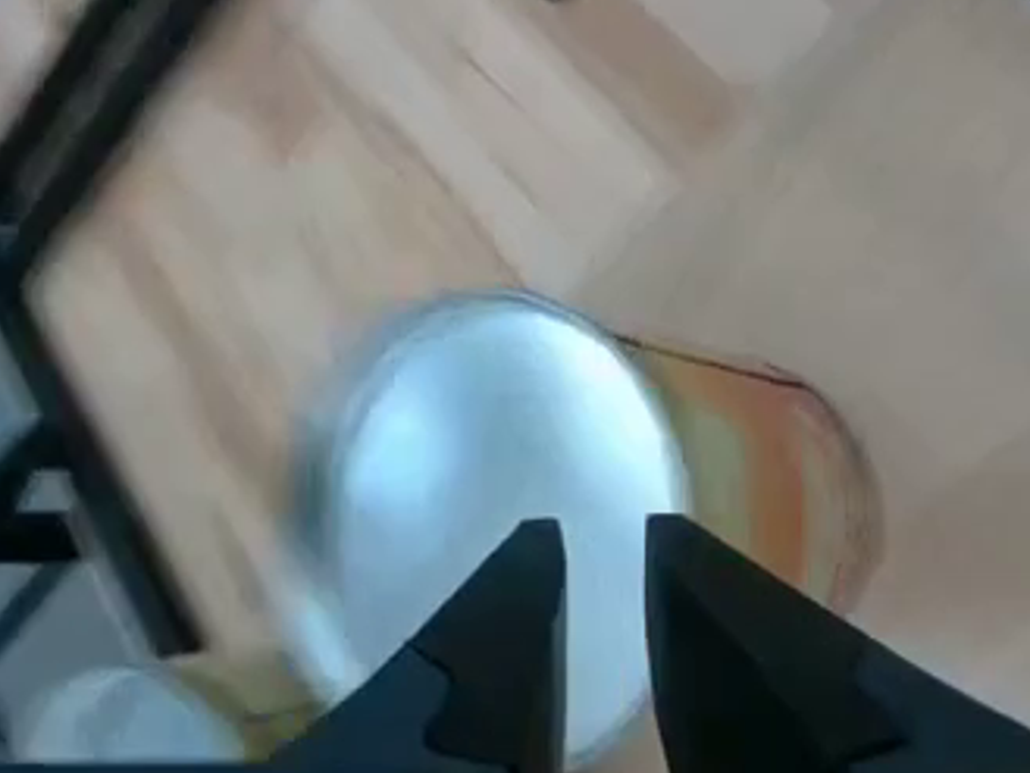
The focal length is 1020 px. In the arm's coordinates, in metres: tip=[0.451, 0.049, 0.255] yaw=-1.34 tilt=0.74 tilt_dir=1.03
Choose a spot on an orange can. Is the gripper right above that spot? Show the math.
Orange can: pixel (527, 489)
Going straight down, the gripper lands at: (865, 544)
Error right in the image ~ -0.019 m
Error up in the image ~ 0.008 m
Image right, in the arm's axes = (cos(yaw), sin(yaw)) = (cos(-1.34), sin(-1.34)) = (0.229, -0.973)
Image up, in the arm's axes = (-sin(yaw), cos(yaw)) = (0.973, 0.229)
Move = error right * image right + error up * image up = -0.019 * (0.229, -0.973) + 0.008 * (0.973, 0.229) = (0.003, 0.020) m
Target = tip + move = (0.451, 0.049) + (0.003, 0.020) = (0.454, 0.069) m
Length of the move = sqrt(0.003**2 + 0.020**2) = 0.02022 m
Lined up (within 0.02 m)? 0.02022 >= 0.02, so no
